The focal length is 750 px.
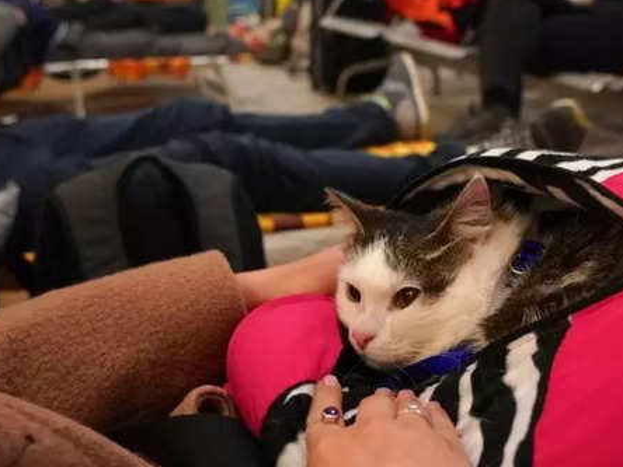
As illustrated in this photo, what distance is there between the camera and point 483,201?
0.79m

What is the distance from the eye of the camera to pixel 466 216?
81cm

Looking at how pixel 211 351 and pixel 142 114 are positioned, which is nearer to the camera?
pixel 211 351

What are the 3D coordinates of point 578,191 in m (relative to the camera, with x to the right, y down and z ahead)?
(0.25, -0.04, 0.68)

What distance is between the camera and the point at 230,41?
3.61 metres

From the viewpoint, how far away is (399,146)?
7.13ft

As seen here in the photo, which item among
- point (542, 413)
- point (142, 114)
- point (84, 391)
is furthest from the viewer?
point (142, 114)

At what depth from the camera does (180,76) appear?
4.01 meters

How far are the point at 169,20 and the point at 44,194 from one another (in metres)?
2.32

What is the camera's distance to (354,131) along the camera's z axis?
7.03 ft

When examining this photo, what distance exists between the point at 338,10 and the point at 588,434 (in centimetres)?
353

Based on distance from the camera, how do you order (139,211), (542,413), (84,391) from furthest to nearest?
(139,211) > (84,391) > (542,413)

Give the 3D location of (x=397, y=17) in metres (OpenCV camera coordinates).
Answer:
(0.42, -1.06, 3.59)

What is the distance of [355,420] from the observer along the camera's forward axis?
0.66m

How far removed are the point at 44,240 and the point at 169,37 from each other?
2.47 m

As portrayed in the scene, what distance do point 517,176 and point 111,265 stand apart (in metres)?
0.76

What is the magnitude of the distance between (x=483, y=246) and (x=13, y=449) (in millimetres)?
506

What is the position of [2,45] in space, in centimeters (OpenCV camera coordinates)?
(-125, -77, 313)

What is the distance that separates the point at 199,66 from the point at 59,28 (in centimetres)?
76

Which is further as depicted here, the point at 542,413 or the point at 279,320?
the point at 279,320

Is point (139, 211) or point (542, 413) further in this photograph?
point (139, 211)

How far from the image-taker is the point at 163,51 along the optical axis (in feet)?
11.4

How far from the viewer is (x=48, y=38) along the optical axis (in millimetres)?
3348
